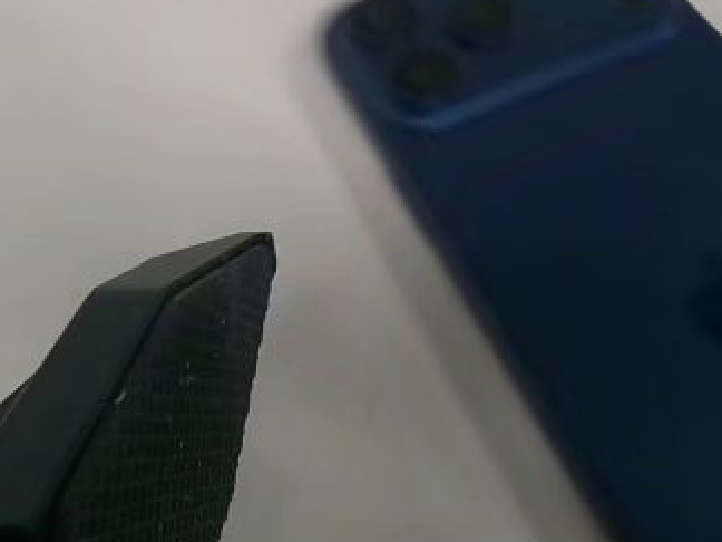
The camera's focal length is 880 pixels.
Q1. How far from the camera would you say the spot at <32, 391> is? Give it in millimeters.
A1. About 70 mm

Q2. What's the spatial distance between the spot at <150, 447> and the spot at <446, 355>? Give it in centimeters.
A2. About 7.8 cm

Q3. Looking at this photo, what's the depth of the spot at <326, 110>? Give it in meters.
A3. About 0.177 m

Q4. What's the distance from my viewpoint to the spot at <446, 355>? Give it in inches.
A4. About 5.7 in

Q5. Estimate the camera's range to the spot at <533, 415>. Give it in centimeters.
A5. About 13.6 cm

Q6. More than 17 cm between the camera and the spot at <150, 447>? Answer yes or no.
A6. No

